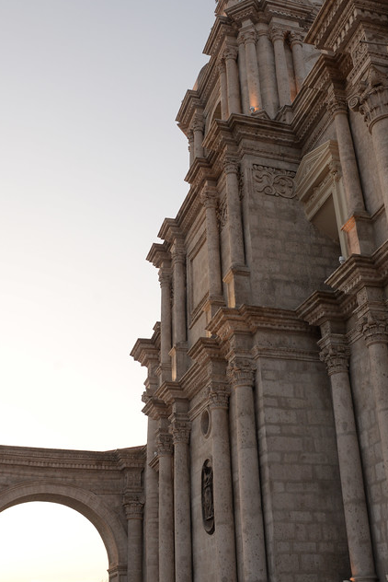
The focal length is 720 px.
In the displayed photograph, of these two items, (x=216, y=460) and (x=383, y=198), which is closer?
(x=383, y=198)

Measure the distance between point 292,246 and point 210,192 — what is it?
134 inches

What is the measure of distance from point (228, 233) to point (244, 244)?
2.07 ft

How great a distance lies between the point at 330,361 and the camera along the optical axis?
54.7 feet

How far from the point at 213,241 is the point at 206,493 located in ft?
22.6

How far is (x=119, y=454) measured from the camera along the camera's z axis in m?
34.1

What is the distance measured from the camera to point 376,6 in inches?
618

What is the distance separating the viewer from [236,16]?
25196 millimetres

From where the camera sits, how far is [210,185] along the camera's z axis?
70.2 feet

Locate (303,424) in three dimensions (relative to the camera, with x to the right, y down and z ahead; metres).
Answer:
(2.58, 3.13, 17.18)

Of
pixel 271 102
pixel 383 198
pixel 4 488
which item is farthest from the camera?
pixel 4 488

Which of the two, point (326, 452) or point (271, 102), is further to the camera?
point (271, 102)

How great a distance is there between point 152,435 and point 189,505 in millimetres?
8081

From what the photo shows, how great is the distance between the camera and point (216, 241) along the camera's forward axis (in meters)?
21.0

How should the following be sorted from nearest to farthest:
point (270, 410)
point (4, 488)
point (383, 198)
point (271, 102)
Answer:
point (383, 198) → point (270, 410) → point (271, 102) → point (4, 488)

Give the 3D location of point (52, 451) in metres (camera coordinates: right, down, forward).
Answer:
(-6.47, 7.33, 33.79)

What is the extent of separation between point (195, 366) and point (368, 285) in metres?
6.47

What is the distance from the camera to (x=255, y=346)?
1764 cm

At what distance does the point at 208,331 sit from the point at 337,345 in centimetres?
455

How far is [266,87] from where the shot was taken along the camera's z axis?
77.6 feet

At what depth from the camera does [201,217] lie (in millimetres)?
22710

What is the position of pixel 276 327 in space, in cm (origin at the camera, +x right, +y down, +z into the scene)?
(201, 88, 1773)

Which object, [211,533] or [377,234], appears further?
[211,533]
